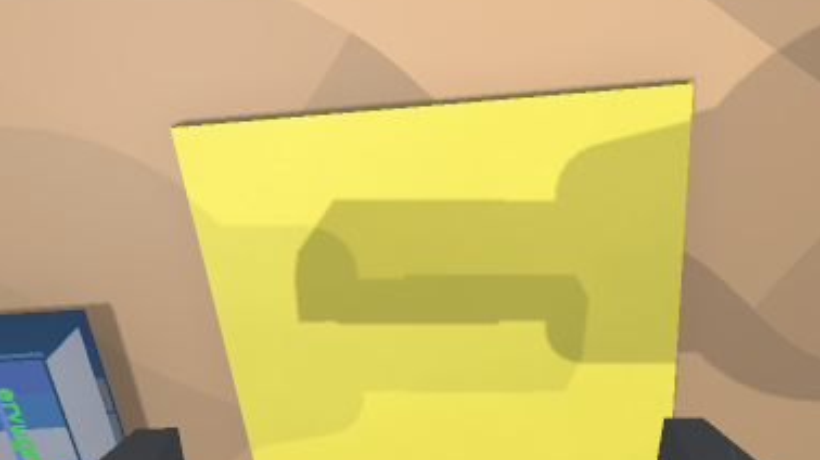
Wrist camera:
Prompt: I need to know whether the tile at (447,291) is less than 70 mm from the hand's fingertips. Return JSON.
Response: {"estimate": true}

Prompt: Are my finger tips less than 40 mm off from pixel (706,211)? Return JSON.
Response: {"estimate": false}

Prompt: My fingers vs pixel (280,352): how far apart, left to right, in millimetres? Return JSON. Positive means right.
Response: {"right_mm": -31}

